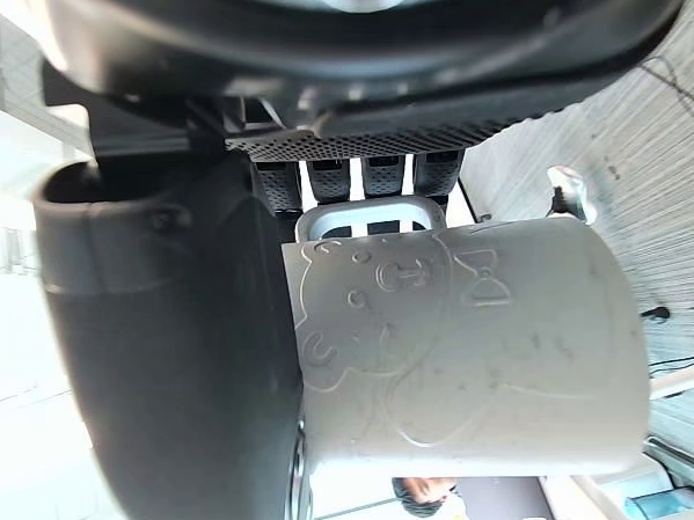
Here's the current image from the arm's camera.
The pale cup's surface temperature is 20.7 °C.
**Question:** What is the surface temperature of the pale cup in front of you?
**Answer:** The pale cup's surface temperature is 20.7 °C.

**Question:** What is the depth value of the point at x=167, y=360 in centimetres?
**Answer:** approximately 5.3 cm

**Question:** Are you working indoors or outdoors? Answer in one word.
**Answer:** Indoors

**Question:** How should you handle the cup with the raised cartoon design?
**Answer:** Grip gently and avoid dropping it.

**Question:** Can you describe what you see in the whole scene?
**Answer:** A pale cup with a raised cartoon animal design is close to the camera, next to black gripper parts. Behind it is a grey, streaked surface with a few cables and small items. A person with dark hair is partly visible in the bright background.

